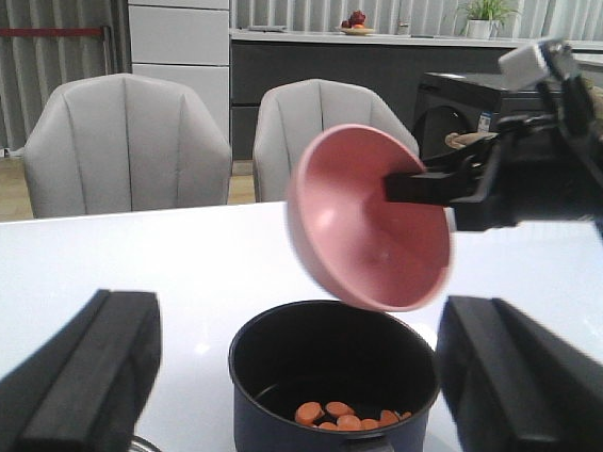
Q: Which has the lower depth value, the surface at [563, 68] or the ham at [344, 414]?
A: surface at [563, 68]
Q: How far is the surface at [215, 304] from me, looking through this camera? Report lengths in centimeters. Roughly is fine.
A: 65
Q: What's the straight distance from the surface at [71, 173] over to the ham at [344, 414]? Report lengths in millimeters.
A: 977
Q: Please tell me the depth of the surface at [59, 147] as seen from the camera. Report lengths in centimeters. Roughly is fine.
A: 118
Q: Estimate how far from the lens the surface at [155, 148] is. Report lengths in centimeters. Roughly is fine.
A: 131
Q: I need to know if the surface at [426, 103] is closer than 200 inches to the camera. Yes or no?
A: yes
